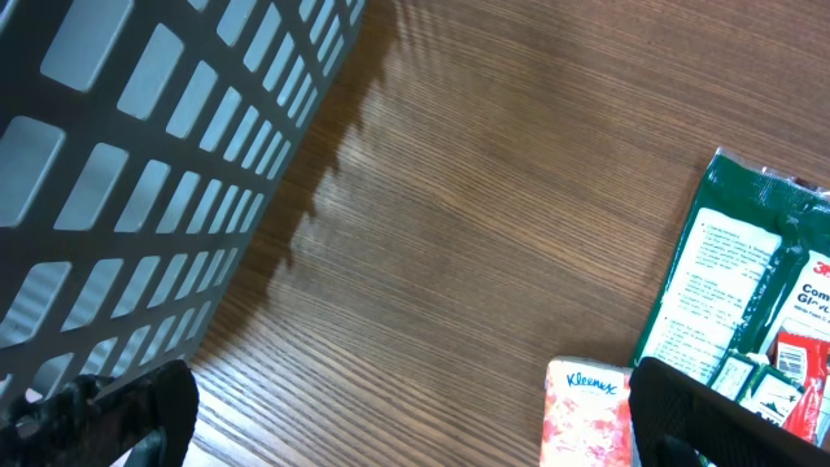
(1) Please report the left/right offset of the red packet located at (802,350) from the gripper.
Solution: 9.8 inches right
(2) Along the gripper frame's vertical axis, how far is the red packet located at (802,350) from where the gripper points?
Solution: 4.4 inches down
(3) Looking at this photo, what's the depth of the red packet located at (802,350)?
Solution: 10.5 inches
